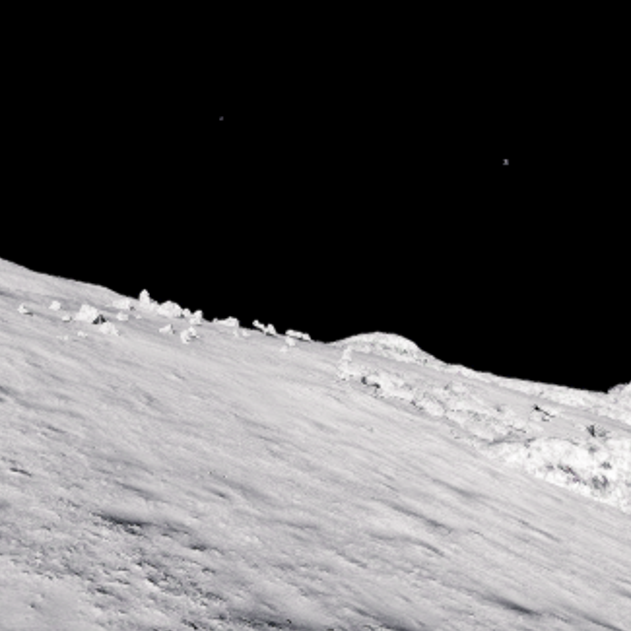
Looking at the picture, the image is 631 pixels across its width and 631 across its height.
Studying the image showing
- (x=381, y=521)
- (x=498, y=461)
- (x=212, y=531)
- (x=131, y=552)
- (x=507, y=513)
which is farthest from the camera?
(x=498, y=461)

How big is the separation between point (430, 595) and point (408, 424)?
437 inches

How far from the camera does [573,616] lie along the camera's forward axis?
906cm

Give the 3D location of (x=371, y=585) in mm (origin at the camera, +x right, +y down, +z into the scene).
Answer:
(758, 3317, 7819)

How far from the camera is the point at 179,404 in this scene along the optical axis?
13.9m

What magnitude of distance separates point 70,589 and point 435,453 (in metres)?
12.7

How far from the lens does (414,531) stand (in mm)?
10654

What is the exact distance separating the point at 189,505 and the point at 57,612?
333 centimetres

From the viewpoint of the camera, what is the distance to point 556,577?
10635 millimetres

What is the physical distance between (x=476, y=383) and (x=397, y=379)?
9.18 metres

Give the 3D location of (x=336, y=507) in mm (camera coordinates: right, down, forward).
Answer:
(447, 3199, 10605)

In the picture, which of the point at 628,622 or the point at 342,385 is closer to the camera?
the point at 628,622

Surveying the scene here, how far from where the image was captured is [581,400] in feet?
109

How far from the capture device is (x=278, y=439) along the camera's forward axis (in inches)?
536

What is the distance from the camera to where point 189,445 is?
11399 millimetres

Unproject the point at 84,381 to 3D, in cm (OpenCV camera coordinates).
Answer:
(-442, 130, 1339)

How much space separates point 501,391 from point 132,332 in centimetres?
1786

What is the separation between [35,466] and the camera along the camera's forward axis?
8280 mm

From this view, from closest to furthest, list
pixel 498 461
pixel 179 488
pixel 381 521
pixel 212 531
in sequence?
pixel 212 531 → pixel 179 488 → pixel 381 521 → pixel 498 461

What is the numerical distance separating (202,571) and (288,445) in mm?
6643

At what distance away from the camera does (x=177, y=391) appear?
15.0m

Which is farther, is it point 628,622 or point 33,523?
point 628,622

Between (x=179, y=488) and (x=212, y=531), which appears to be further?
(x=179, y=488)
